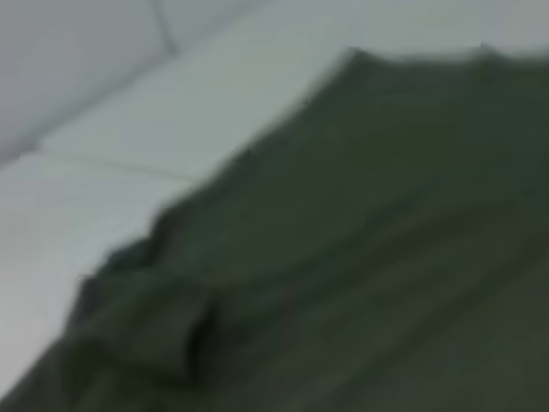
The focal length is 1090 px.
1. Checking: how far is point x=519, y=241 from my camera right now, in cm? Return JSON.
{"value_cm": 59}
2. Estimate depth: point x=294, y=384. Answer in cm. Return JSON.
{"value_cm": 56}
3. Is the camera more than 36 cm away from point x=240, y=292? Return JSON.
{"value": true}
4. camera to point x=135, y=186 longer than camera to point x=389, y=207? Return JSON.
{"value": true}
